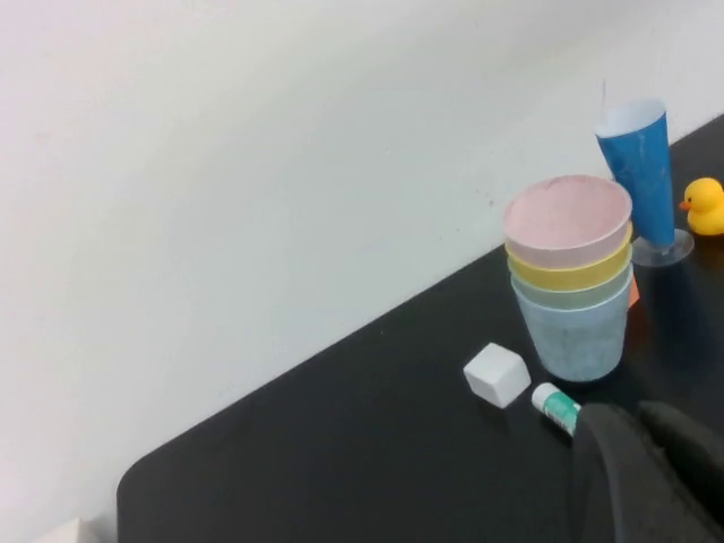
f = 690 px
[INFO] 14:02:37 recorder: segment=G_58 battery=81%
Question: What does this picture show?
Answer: It shows a black table against a white wall, with stacked pastel cups, a blue cup, a rubber duck and a few small items on its right side.

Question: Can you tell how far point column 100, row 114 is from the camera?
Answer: Maybe 20.9 in.

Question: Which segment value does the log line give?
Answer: G_58

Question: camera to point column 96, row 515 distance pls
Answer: 26.5 in or so.

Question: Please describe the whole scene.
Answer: A black tabletop stands against a plain white wall, seen at a tilt. Toward the right are a stack of pastel cups, a taller blue cup on a clear base, a yellow rubber duck, a white cube and a small white and green cylindrical item. Part of a dark gripper shows in the lower right corner.

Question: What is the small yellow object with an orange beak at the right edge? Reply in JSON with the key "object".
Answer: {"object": "rubber duck"}

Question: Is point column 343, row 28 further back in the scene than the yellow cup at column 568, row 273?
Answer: yes

